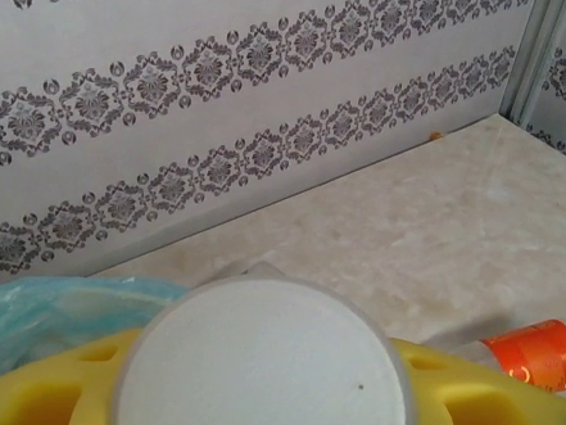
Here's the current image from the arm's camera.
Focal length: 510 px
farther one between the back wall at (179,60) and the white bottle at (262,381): the back wall
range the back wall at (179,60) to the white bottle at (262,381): 45.6 centimeters
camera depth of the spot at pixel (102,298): 18.8 centimeters
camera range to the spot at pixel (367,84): 63.8 centimeters
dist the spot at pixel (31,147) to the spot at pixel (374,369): 46.1 centimeters
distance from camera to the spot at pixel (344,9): 54.7 centimeters
